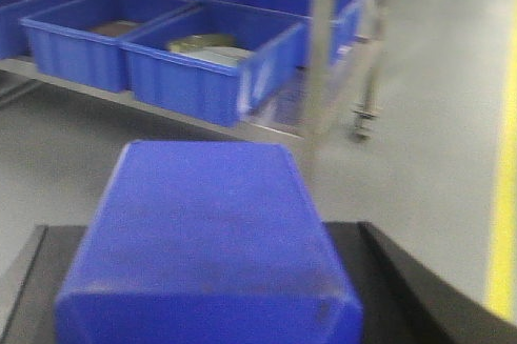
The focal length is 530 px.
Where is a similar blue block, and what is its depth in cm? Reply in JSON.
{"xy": [206, 281], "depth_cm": 7.6}
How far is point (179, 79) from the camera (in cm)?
133.5
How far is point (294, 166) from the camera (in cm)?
11.3
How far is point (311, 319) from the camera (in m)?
0.071
